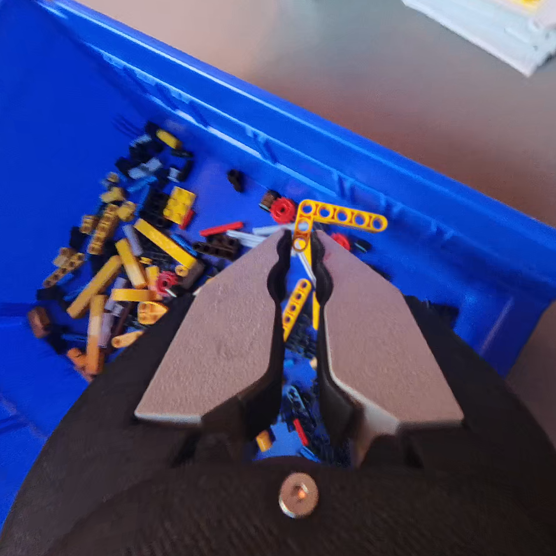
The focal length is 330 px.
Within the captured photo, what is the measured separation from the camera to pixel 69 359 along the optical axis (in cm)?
25.3

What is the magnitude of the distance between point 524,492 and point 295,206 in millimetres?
185

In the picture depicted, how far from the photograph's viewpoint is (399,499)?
0.050 m

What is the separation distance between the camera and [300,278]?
8.44 inches

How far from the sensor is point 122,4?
27.8 centimetres

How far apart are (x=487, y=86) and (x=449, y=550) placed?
24.9 cm

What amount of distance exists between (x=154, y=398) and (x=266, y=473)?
0.096ft

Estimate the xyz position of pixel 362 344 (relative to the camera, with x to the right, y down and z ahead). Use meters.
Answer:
(0.021, 0.016, 0.079)

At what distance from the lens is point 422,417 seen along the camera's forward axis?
64 mm

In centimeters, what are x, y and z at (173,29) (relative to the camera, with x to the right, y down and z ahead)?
(-8.2, -20.0, 26.3)

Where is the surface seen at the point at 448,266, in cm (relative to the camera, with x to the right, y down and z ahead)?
(8.7, -0.6, 16.1)

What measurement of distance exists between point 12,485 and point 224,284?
157 millimetres

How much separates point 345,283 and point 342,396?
3.8 cm

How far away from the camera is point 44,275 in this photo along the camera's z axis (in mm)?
257

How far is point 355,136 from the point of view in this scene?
116mm

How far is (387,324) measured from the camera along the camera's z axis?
8.4 centimetres

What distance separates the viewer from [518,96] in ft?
0.633

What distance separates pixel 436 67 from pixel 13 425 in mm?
332
